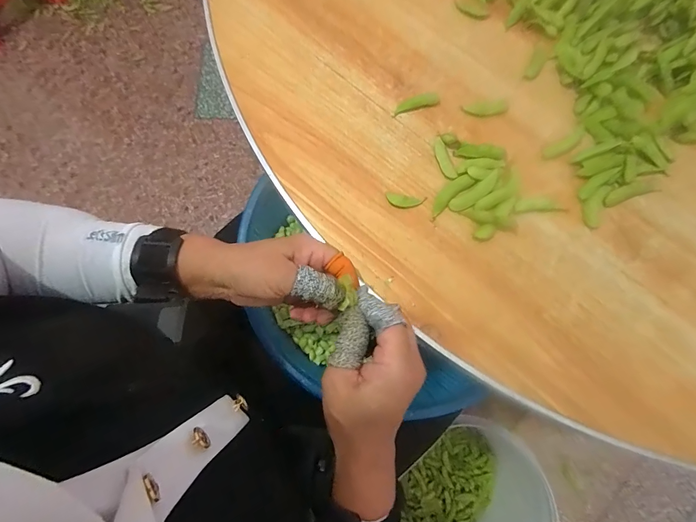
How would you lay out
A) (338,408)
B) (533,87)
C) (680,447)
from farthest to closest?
(533,87) > (680,447) > (338,408)

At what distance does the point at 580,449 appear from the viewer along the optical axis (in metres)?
0.994

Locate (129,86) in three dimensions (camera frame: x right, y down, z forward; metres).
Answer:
(-0.777, -0.622, 1.253)

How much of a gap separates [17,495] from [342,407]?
0.159m

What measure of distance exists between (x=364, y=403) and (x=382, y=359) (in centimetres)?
3.0

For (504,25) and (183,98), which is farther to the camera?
(183,98)

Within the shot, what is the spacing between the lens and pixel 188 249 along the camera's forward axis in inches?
10.81

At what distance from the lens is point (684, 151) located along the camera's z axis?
1.162 ft

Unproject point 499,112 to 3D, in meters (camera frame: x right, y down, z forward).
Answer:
(0.153, -0.150, 0.360)

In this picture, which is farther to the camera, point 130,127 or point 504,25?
point 130,127

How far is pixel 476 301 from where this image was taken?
12.46 inches

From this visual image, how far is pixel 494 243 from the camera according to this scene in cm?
32.8

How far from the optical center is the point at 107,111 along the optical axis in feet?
4.031

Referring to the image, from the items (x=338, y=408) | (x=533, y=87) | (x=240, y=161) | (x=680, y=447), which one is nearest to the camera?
(x=338, y=408)

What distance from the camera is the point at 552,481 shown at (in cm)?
99.4

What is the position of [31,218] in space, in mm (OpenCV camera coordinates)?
(-248, -33, 275)

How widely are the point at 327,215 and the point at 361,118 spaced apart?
0.108m

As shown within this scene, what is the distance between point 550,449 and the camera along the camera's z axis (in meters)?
1.015

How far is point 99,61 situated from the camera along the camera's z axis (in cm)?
130.5

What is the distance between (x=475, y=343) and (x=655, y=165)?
252 millimetres

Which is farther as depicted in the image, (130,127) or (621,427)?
(130,127)

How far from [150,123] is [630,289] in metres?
1.397

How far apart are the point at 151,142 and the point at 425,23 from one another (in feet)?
3.669
